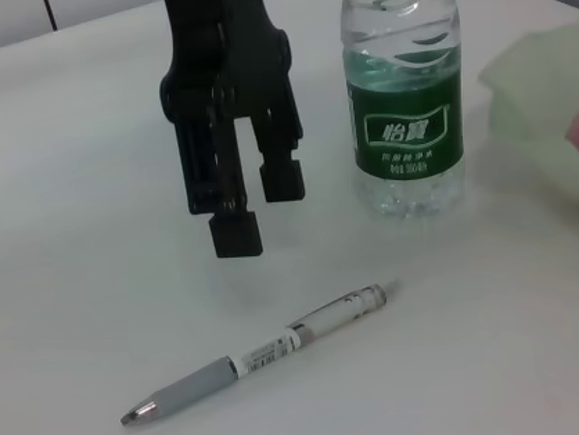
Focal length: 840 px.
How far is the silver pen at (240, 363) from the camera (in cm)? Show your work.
Real size ≈ 15.3 cm
Endpoints: (122, 424), (396, 285)
Apparent size = √((396 − 122)² + (424 − 285)²) = 307 px
Depth = focal length × real size ÷ apparent size = 840 × 15.3 ÷ 307 = 41.9 cm
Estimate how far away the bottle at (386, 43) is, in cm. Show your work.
Real size ≈ 5.7 cm
Endpoints: (344, 45), (459, 41)
Apparent size = √((459 − 344)² + (45 − 41)²) = 115 px
Depth = focal length × real size ÷ apparent size = 840 × 5.7 ÷ 115 = 41.6 cm
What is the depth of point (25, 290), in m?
0.481
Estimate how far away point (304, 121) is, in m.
0.596
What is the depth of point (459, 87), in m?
0.439
